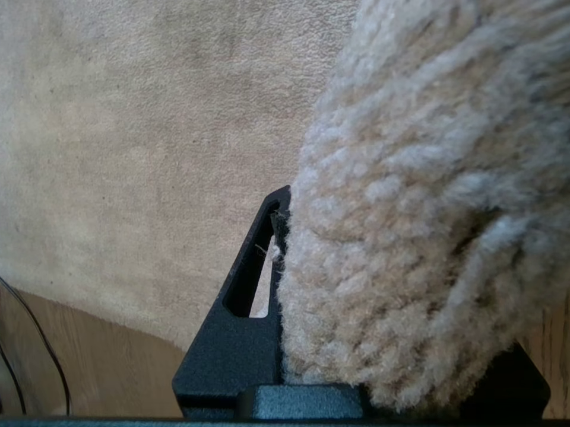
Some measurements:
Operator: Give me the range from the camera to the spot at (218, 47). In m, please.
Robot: The spot at (218, 47) sits about 0.420m away.
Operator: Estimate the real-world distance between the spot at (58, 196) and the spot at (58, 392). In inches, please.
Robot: Somewhere around 18.6in.
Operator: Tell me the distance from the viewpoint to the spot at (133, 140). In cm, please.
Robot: The spot at (133, 140) sits about 52.9cm away.
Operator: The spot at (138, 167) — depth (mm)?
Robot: Close to 535mm.
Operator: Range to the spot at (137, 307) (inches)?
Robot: Depth: 24.1in.
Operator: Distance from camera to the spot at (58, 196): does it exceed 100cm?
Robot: no
